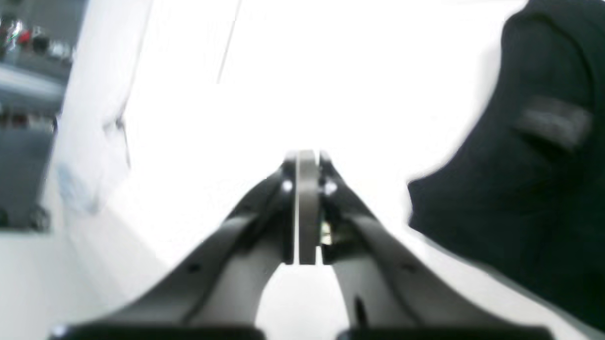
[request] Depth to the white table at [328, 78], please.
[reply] The white table at [328, 78] has a depth from the camera of 30.1 cm.
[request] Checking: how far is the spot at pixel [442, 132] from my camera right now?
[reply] The picture puts the spot at pixel [442, 132] at a depth of 22.8 cm.
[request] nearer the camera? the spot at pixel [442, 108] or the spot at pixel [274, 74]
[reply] In the comparison between the spot at pixel [442, 108] and the spot at pixel [274, 74], the closer to the camera is the spot at pixel [442, 108].
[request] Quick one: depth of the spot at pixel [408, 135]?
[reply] From the lens, the spot at pixel [408, 135] is about 24.6 cm away.
